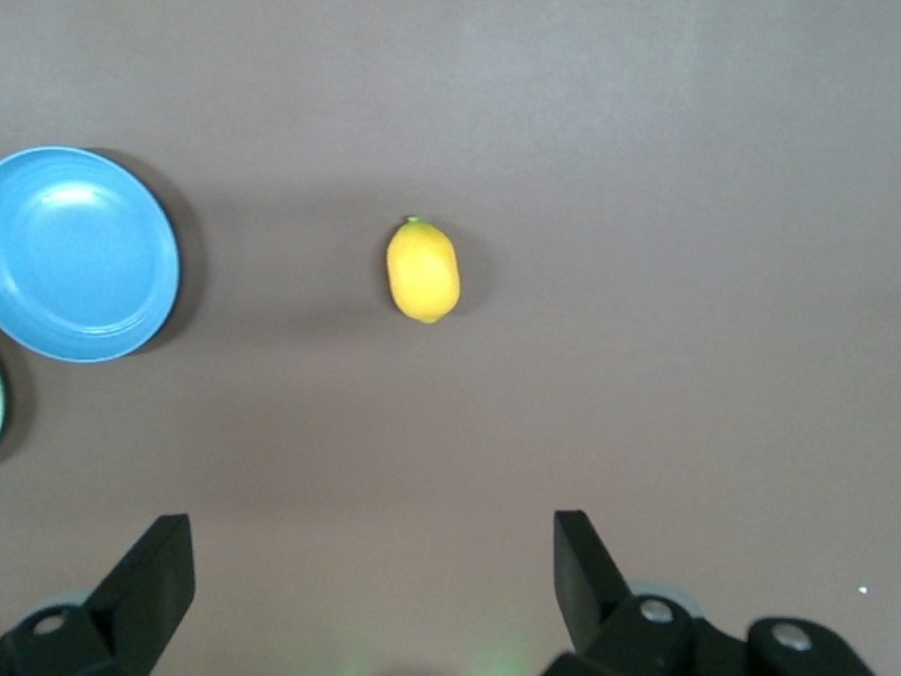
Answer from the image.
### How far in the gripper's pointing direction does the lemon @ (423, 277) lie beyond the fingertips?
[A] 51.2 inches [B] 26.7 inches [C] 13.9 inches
C

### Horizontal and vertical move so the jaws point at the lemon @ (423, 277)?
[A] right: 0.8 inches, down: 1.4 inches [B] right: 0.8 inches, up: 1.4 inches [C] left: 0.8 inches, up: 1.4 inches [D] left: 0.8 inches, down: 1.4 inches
B

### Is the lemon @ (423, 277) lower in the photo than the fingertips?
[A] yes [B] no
B

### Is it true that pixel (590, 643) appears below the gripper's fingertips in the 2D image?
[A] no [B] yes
B

